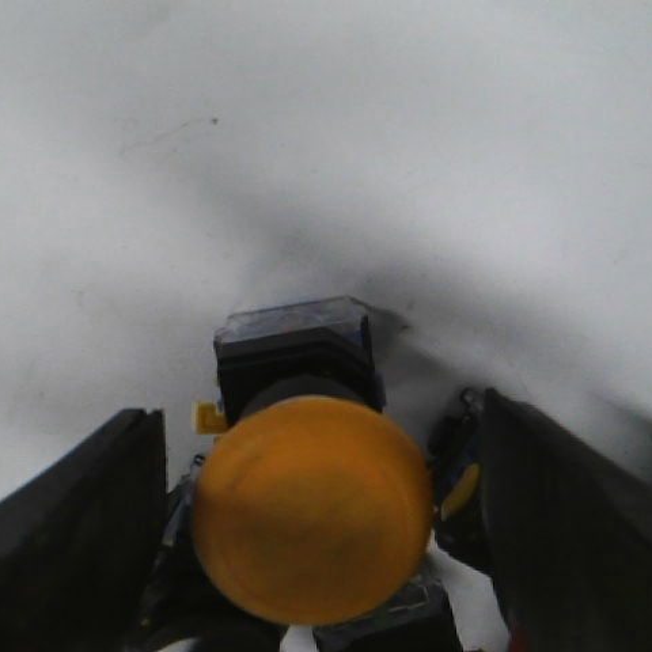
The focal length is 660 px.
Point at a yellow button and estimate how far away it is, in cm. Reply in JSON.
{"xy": [313, 503], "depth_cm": 10.2}
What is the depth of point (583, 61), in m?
0.163
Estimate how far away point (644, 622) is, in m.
0.073
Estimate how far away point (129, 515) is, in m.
0.102
